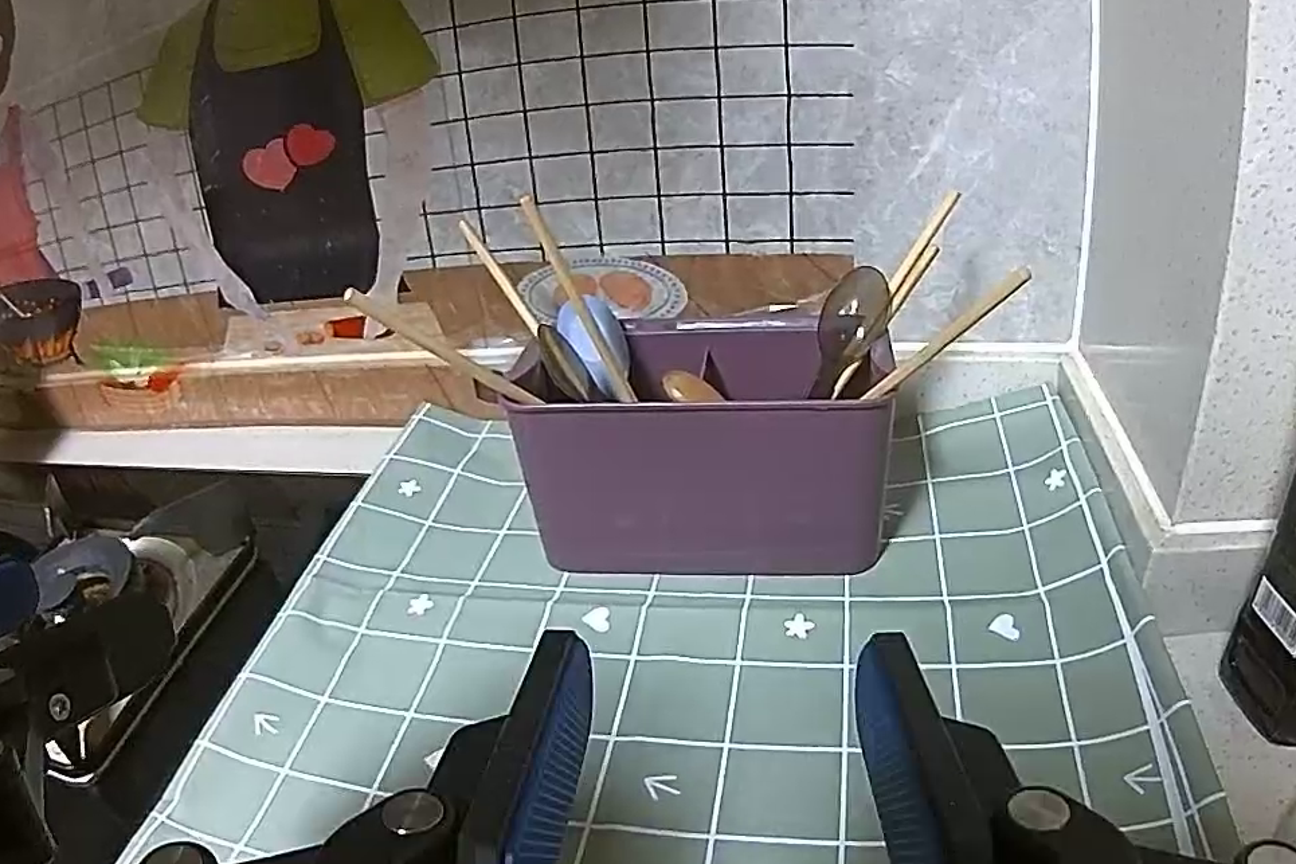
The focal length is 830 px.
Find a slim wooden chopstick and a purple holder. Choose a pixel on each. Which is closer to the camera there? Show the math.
Slim wooden chopstick: at (417, 336), depth ≈ 53.5 cm
Purple holder: at (767, 481), depth ≈ 39.6 cm
Compare the depths: 39.6 < 53.5
Closer: purple holder
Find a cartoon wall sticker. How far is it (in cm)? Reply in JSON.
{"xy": [274, 75], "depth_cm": 47.3}
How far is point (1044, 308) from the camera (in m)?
0.505
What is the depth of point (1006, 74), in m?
0.432
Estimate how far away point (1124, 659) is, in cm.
33.6
